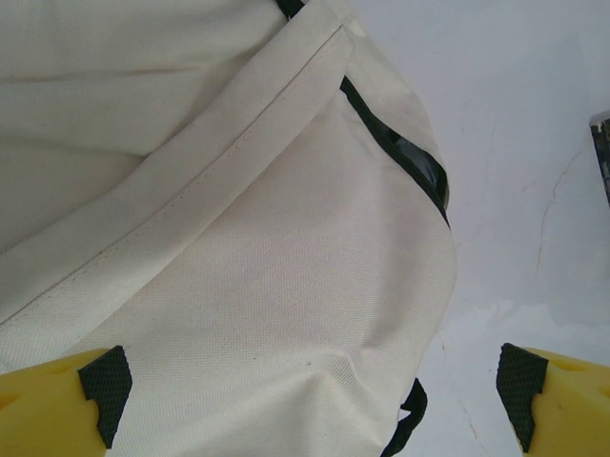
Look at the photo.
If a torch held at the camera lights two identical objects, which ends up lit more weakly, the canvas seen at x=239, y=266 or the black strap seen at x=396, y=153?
the black strap
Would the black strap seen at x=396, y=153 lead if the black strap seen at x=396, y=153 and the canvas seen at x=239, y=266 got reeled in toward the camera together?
no
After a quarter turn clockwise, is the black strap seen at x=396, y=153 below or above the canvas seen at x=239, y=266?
below
